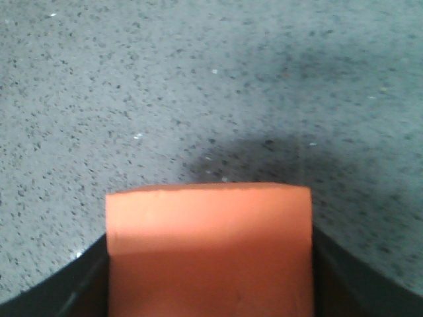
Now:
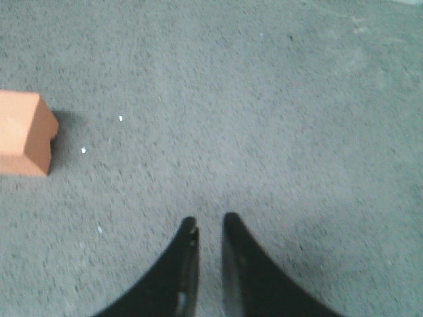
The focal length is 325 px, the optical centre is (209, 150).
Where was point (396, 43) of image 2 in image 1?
out of view
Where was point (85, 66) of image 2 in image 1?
[218, 37]
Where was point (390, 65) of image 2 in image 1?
out of view
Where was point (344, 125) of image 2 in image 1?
out of view
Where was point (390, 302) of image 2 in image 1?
out of view
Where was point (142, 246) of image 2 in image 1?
out of view
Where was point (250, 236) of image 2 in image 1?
on the gripper
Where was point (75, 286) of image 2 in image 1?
out of view
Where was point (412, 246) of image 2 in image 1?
out of view
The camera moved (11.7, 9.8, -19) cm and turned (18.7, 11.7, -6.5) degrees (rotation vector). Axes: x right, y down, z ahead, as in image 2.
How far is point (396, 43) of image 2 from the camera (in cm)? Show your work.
In image 1: out of view, so can't triangulate
Depth ≈ 48.2 cm
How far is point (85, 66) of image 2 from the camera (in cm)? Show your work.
In image 1: (218, 37)
Lens distortion: small
With the camera's turn undone = (218, 37) rotated by (-18.7, -11.7, 6.5) degrees = (158, 145)
Shift in y = 145 − 66 = 79 px
Pixels from centre = 145 − 150 = -5 px
Depth = (focal length × move down − pixels from centre × move ahead) ÷ shift = (325 × 9.8 − (-5) × (-19)) ÷ 79 = (3185 − 95) ÷ 79 = 3090 ÷ 79 = 39.1 cm
